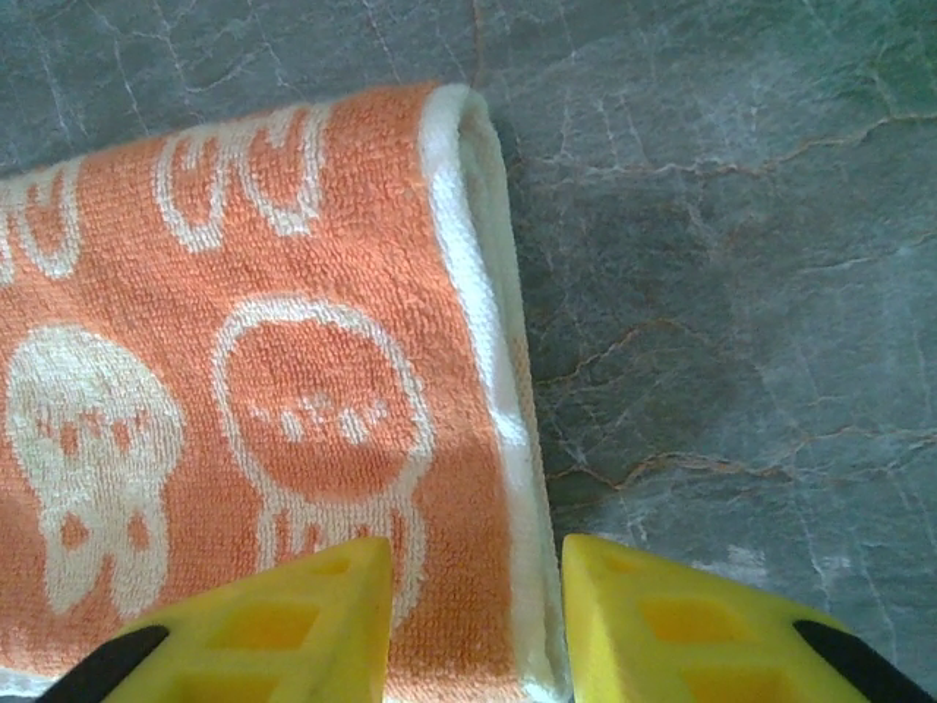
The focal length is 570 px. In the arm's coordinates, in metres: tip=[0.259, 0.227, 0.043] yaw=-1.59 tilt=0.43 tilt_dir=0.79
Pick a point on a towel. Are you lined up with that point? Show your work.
Towel: pixel (265, 344)
Where the gripper would land: (496, 530)
Offset right in the picture: about -0.048 m
Offset up in the picture: about 0.031 m
Picture right, in the arm's axes = (cos(yaw), sin(yaw)) = (cos(-1.59), sin(-1.59)) = (-0.019, -1.000)
Picture up, in the arm's axes = (-sin(yaw), cos(yaw)) = (1.000, -0.019)
Move = offset right * picture right + offset up * picture up = -0.048 * (-0.019, -1.000) + 0.031 * (1.000, -0.019) = (0.032, 0.047) m
New position = tip + move = (0.259, 0.227) + (0.032, 0.047) = (0.291, 0.274) m
Distance to move = sqrt(0.032^2 + 0.047^2) = 0.057 m
Lined up (within 0.02 m)? 0.057 >= 0.02, so no
